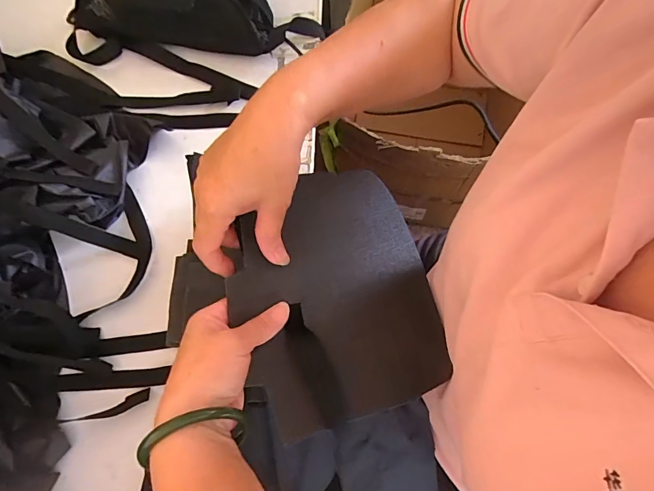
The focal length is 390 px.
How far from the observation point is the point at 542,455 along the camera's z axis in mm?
206

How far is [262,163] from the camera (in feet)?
0.930

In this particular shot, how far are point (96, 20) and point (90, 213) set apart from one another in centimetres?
30.5

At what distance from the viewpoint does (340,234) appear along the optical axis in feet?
1.204

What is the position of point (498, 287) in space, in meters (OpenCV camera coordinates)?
(0.117, 0.029, 0.265)

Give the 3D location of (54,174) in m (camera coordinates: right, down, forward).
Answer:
(-0.341, -0.089, 0.494)

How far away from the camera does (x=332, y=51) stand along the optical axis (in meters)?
0.301

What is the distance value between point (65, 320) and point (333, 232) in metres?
0.335

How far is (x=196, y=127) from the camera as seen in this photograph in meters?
0.550

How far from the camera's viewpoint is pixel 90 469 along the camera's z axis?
17.00 inches

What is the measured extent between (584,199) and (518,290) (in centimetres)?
6.7

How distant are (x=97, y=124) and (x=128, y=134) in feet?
0.157

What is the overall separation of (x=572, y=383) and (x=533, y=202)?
108 mm

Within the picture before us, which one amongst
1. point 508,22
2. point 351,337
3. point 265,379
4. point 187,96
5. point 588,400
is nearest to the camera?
point 588,400

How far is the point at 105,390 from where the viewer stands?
17.92 inches

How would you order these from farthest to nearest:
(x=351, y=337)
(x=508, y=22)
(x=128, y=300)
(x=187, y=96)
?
(x=187, y=96), (x=128, y=300), (x=351, y=337), (x=508, y=22)

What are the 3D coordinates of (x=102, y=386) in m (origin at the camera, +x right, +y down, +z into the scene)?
(-0.261, 0.164, 0.457)

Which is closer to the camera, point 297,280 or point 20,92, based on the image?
point 297,280

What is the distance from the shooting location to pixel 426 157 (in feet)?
2.600

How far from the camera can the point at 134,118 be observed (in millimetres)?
532

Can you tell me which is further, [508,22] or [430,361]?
[430,361]

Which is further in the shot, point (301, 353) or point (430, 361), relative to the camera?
point (430, 361)

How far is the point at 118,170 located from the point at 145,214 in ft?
0.211
